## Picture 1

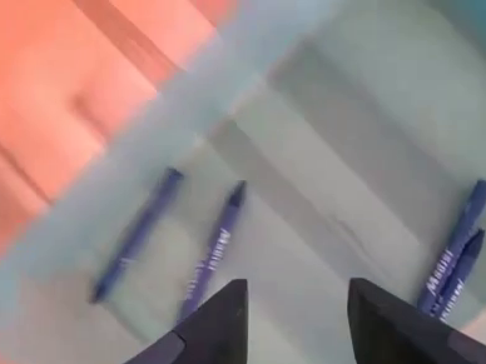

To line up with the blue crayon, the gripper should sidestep left.
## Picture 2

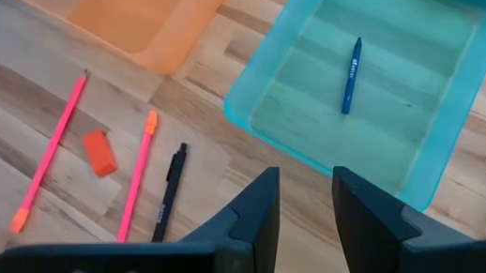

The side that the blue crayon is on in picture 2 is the right.
